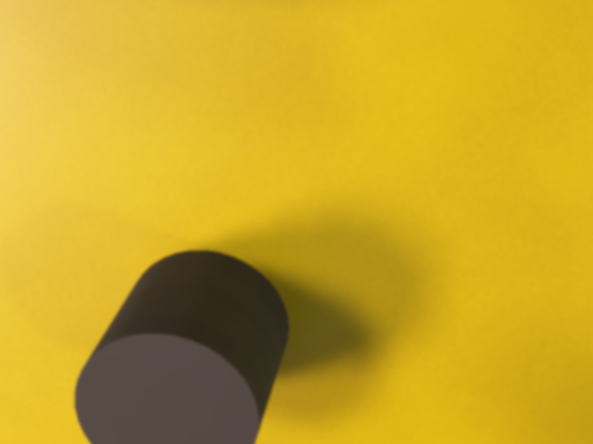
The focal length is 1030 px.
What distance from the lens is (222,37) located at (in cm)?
15.8

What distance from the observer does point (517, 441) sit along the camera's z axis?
7.14 inches

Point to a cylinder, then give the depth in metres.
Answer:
[184,371], 0.153 metres

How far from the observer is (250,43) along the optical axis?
0.518 feet

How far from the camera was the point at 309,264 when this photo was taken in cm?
17.3

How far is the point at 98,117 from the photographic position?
16.7 cm

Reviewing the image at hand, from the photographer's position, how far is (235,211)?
17.1 centimetres

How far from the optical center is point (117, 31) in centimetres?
16.1
